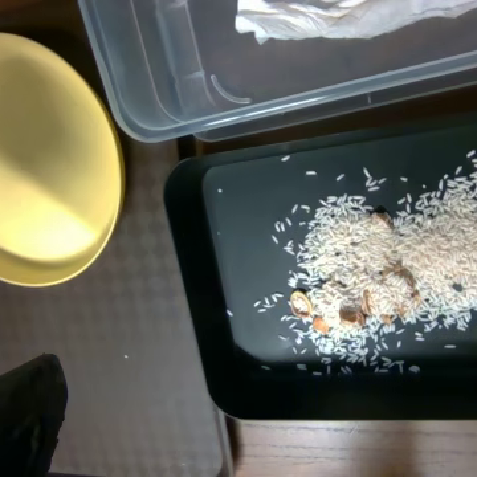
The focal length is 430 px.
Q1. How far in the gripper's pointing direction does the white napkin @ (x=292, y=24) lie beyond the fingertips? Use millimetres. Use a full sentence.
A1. Counting only the direction the gripper points, the white napkin @ (x=292, y=24) is ahead of the jaw tips by 202 mm.

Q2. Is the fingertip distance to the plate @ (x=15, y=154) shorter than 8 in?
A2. no

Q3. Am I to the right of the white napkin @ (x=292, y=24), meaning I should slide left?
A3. no

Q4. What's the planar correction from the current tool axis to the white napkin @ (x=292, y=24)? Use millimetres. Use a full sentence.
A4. The gripper should go 10 mm to the right and 80 mm up.

